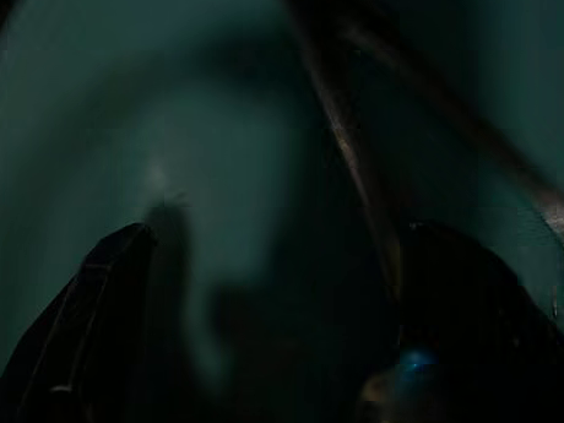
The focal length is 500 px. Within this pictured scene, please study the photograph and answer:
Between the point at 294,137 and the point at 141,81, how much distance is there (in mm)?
45

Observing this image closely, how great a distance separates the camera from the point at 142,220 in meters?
0.120

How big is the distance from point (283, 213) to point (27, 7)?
8.6cm

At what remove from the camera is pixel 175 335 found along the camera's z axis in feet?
0.370

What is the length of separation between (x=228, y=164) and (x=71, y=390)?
0.063 m

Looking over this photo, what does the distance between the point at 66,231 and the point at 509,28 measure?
0.383 feet

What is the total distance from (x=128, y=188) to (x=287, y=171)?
4.0 centimetres

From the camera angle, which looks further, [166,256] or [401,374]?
[166,256]

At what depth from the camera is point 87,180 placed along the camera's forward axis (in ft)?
0.428

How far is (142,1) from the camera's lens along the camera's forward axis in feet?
0.414

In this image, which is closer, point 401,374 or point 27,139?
point 401,374

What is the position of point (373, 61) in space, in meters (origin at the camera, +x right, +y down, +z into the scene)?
(0.020, -0.032, 0.108)

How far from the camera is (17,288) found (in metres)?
0.119

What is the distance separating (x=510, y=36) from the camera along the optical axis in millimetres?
108

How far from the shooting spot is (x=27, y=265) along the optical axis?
12.2cm

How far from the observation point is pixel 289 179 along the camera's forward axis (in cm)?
11.6

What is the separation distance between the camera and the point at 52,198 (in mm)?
128

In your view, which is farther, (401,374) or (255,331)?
(255,331)

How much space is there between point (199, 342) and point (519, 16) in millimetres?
102

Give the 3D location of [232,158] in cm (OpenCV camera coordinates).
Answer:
(-1.2, -1.3, 11.8)

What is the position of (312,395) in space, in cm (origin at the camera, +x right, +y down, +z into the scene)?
(0.7, 4.1, 11.5)
